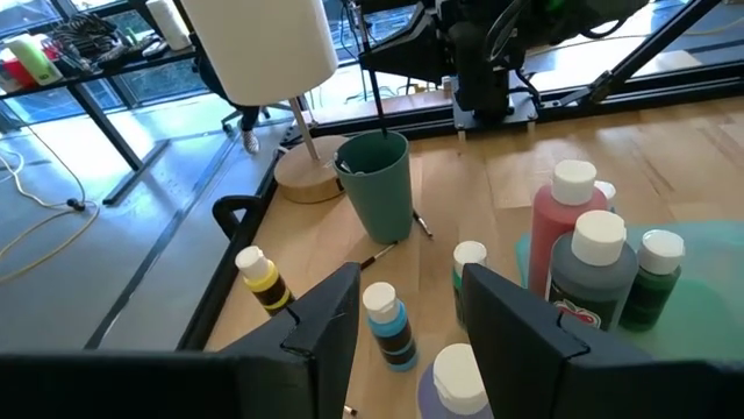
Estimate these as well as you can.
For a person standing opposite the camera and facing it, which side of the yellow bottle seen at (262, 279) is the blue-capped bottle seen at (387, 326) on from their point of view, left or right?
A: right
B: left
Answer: B
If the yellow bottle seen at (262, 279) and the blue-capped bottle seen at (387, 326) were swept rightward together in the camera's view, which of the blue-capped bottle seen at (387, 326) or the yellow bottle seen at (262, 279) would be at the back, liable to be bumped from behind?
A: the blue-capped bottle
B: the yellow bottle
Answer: B
